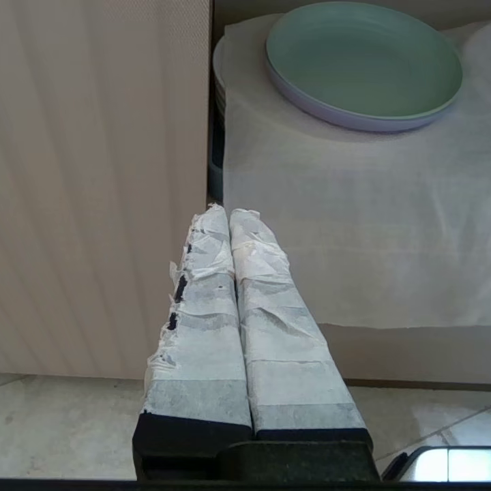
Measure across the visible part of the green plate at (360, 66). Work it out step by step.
Physical size ≈ 19.5 cm
Edge pixels: (264, 46), (459, 88)
Apparent size = √((459 - 264)² + (88 - 46)²) = 199 px
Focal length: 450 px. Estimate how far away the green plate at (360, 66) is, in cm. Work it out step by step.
Distance from the camera = focal length × physical size / apparent size = 450 × 19.5 / 199 = 44.1 cm
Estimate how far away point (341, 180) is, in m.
0.404
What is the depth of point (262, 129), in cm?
40.7
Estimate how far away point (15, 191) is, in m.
0.384
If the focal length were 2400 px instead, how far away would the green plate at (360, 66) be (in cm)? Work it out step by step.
Distance from the camera = focal length × physical size / apparent size = 2400 × 19.5 / 199 = 235.2 cm
